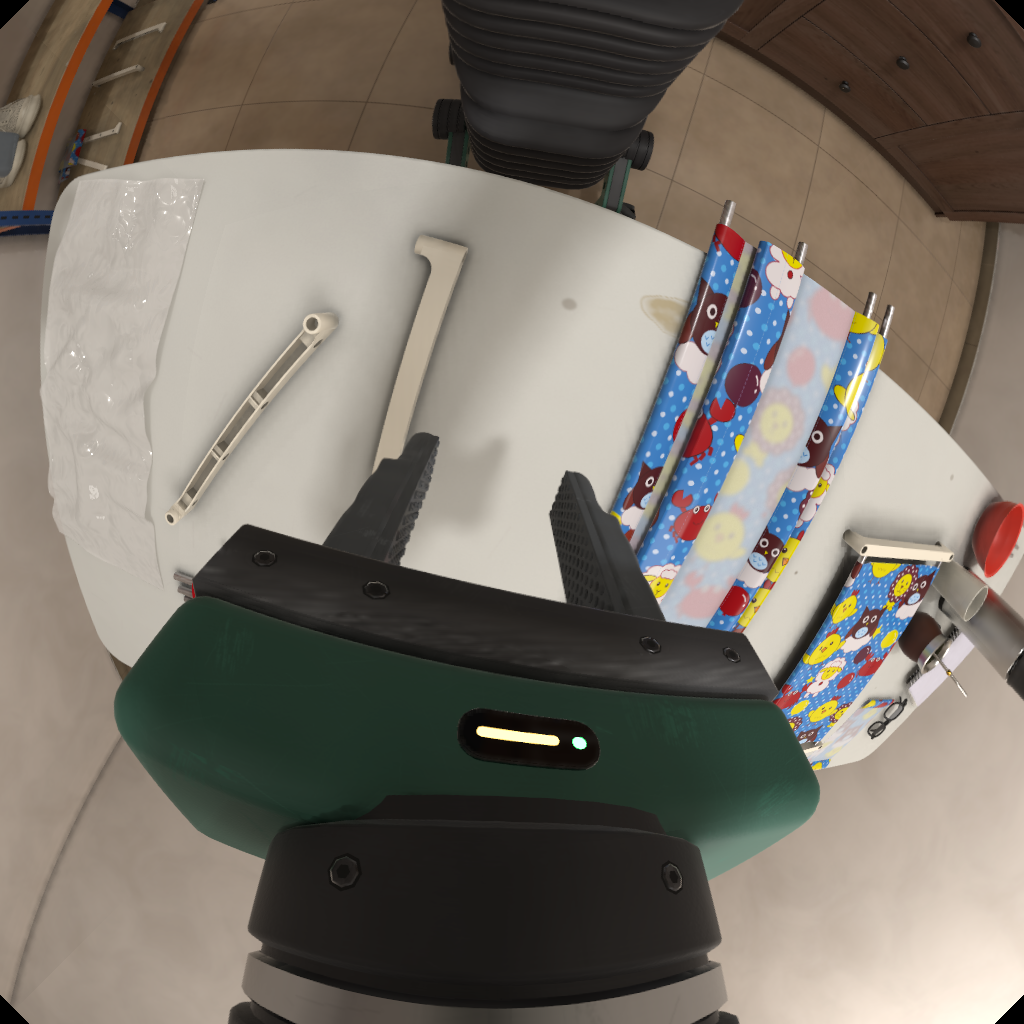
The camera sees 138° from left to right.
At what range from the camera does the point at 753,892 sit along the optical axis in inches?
47.04

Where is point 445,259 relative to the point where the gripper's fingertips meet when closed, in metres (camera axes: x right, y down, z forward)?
(-0.040, -0.163, 0.076)

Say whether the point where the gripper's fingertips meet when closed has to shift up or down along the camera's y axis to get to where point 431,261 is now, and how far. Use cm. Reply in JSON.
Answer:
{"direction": "up", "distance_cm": 16.2}

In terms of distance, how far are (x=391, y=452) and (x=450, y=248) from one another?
16.3 cm

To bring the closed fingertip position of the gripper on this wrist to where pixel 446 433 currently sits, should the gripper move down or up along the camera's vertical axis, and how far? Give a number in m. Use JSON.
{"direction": "up", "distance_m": 0.048}

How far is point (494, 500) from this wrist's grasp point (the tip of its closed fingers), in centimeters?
18.0

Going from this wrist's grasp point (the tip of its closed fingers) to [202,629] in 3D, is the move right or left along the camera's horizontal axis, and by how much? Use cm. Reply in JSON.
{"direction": "left", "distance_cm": 3.6}

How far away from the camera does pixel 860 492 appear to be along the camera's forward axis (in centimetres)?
36.8

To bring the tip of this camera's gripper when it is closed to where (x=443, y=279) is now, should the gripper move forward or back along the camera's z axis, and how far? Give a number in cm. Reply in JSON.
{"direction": "forward", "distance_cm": 8.3}

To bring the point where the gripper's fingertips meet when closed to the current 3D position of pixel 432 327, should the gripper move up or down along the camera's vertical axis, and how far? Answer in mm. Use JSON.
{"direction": "up", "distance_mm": 118}

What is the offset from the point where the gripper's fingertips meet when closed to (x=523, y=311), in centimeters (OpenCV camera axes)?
(1.5, -13.5, 10.9)

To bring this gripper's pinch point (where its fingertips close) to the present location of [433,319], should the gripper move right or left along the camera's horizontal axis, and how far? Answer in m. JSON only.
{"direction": "left", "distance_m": 0.050}

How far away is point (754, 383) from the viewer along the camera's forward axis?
301 millimetres

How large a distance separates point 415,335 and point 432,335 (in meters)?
0.013

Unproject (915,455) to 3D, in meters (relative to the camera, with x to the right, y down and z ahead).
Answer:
(0.492, -0.069, 0.347)

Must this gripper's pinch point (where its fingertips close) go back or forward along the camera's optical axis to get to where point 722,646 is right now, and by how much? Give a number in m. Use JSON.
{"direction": "back", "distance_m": 0.106}

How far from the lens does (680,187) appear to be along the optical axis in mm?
793

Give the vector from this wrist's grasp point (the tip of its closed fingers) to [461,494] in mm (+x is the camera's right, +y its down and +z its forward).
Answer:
(-36, 0, 176)

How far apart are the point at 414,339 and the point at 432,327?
0.016 meters

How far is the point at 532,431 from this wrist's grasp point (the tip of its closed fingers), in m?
0.162
